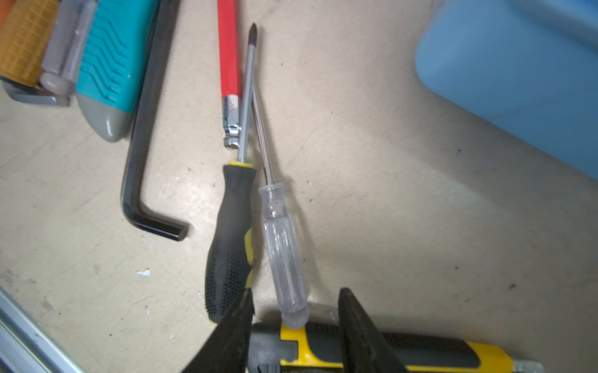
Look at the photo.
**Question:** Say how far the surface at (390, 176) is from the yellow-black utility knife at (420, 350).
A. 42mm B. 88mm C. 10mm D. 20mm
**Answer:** B. 88mm

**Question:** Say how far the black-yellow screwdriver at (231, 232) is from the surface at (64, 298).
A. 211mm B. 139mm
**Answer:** B. 139mm

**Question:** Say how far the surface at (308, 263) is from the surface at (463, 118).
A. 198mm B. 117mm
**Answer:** B. 117mm

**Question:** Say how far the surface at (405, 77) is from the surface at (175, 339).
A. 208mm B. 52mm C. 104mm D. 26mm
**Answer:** A. 208mm

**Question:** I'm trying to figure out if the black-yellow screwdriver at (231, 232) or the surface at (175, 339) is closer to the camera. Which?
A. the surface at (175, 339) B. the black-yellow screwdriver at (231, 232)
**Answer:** B. the black-yellow screwdriver at (231, 232)

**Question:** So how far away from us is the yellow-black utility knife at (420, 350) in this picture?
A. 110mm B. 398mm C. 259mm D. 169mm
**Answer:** A. 110mm

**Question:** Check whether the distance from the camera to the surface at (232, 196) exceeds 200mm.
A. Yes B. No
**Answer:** B. No

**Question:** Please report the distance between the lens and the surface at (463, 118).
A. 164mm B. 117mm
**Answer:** B. 117mm

